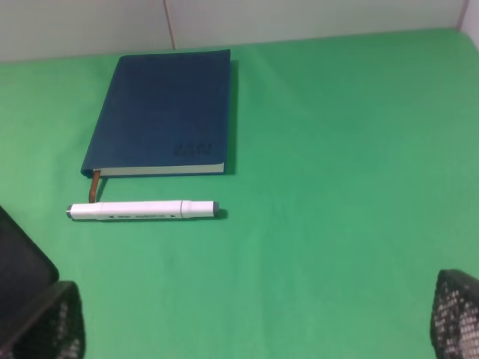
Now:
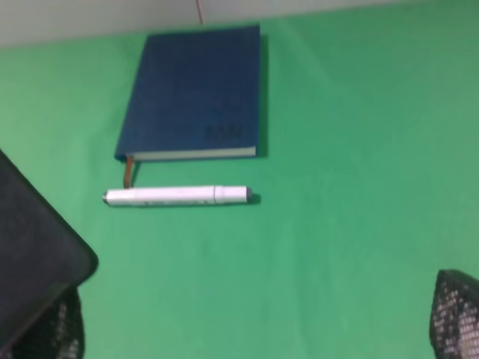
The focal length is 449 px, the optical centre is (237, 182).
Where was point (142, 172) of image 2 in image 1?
[109, 187]
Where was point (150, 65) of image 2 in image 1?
[122, 85]
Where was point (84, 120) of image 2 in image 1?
[52, 137]
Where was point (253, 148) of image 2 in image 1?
[221, 165]
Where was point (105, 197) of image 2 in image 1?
[69, 210]
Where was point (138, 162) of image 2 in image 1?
[105, 177]
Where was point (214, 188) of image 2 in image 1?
[181, 203]
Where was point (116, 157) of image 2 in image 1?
[83, 172]
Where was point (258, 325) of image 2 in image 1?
[221, 338]
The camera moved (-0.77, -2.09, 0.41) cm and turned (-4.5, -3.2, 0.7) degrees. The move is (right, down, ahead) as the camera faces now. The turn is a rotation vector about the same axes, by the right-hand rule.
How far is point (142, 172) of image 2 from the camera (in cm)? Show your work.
Same point in image 1: (109, 187)
Lens distortion: small
With the camera's turn undone = (109, 187) rotated by (4.5, 3.2, -0.7) degrees = (135, 153)
Parallax in y = 153 - 172 = -19 px
Pixels from centre = 153 - 182 = -29 px
Depth = (focal length * move down - pixels from centre * move ahead) / parallax = (449 * (-2.09) - (-29) * 0.41) / (-19) = (-938.41 - (-11.89)) / (-19) = -926.52 / (-19) = 48.8 cm
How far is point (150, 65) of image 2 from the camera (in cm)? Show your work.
Same point in image 1: (122, 85)
Lens distortion: small
With the camera's turn undone = (122, 85) rotated by (4.5, 3.2, -0.7) degrees = (145, 50)
Parallax in y = 50 - 65 = -15 px
Pixels from centre = 50 - 182 = -132 px
Depth = (focal length * move down - pixels from centre * move ahead) / parallax = (449 * (-2.09) - (-132) * 0.41) / (-15) = (-938.41 - (-54.12)) / (-15) = -884.29 / (-15) = 59.0 cm
